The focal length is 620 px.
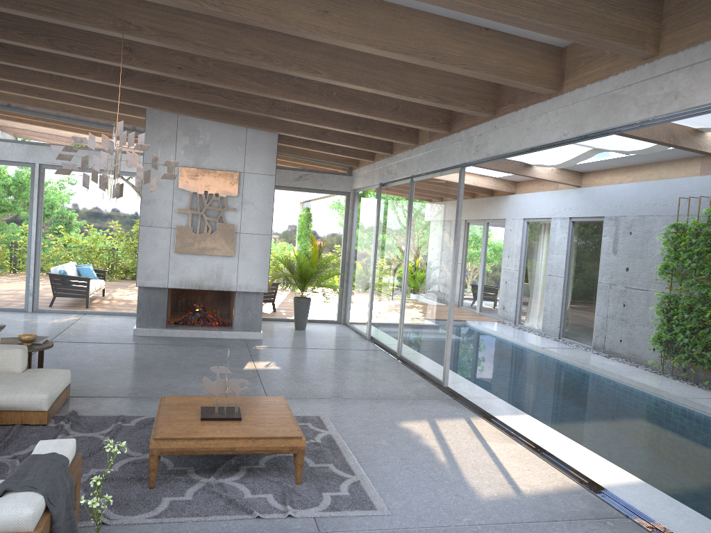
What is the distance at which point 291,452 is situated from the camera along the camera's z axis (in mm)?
4312

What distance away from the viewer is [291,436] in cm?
432

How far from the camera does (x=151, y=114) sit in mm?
9455

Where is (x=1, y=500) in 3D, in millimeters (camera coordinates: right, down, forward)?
(-1544, 1023, 2688)

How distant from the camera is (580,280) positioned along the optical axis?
12064mm

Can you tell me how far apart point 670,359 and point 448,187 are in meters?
4.55

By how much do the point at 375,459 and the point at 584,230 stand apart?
855cm

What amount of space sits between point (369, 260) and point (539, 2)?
7.43 metres

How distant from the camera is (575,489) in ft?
15.3

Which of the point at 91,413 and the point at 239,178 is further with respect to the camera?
the point at 239,178

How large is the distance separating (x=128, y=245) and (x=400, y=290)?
5.40m

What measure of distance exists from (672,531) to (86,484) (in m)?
3.88

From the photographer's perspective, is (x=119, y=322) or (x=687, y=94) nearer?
(x=687, y=94)

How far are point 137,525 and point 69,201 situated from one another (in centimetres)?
899

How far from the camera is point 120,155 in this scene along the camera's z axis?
4051 mm

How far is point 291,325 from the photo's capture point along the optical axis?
1180 cm

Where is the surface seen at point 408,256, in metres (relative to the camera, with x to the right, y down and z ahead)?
(0.80, -0.15, 9.25)

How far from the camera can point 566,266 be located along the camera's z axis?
40.8ft

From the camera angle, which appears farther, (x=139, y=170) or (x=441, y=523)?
(x=139, y=170)

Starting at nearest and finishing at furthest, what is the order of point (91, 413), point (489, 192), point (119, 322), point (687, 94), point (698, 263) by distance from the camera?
point (687, 94)
point (91, 413)
point (698, 263)
point (119, 322)
point (489, 192)

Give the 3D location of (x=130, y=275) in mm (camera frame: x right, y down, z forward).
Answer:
(-4219, 163, 11565)

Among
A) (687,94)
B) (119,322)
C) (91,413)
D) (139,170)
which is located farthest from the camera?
(119,322)

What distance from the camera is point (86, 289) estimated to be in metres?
11.4
